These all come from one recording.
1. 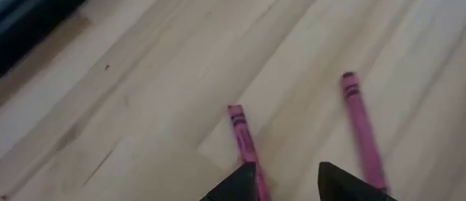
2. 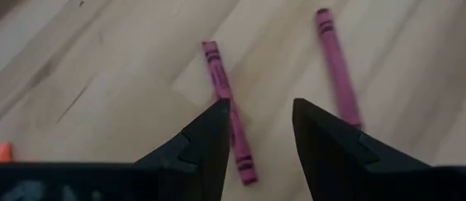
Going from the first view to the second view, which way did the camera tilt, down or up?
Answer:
down
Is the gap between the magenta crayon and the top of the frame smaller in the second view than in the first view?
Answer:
yes
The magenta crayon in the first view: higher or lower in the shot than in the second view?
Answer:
lower
